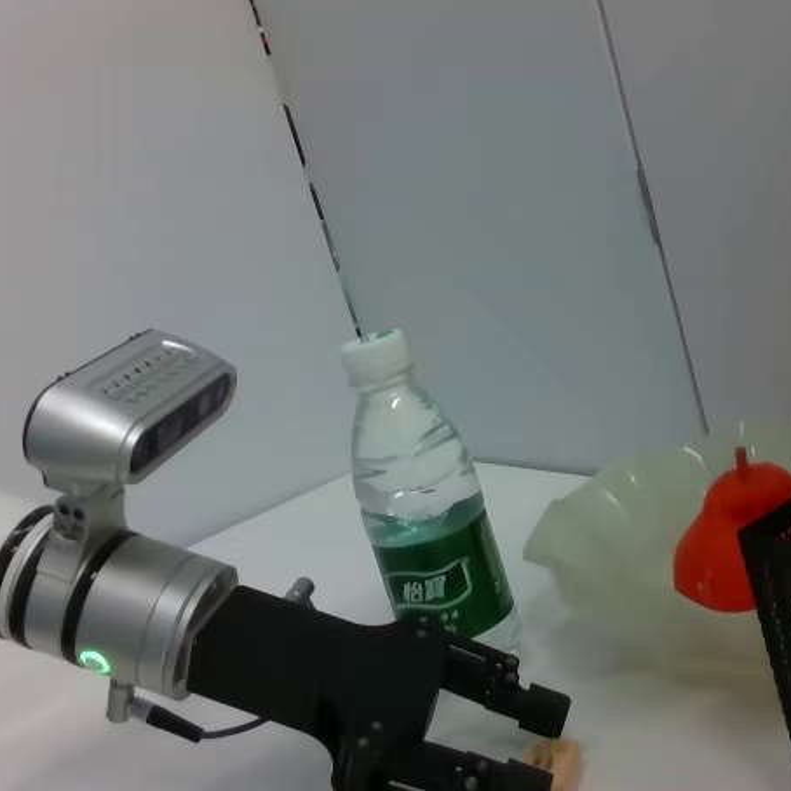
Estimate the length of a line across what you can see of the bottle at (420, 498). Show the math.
Actual size ≈ 5.8 cm
Endpoints: (362, 516), (477, 482)
Size in pixels = √((477 - 362)² + (516 - 482)²) = 120 px
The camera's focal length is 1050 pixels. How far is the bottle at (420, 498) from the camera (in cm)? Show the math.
Depth = focal length · actual size / size in pixels = 1050 · 5.8 / 120 = 50.8 cm
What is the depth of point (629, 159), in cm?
64.4
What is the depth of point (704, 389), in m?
0.666
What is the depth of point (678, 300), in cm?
65.5
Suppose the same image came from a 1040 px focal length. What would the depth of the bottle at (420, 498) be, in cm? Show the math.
Depth = focal length · actual size / size in pixels = 1040 · 5.8 / 120 = 50.3 cm
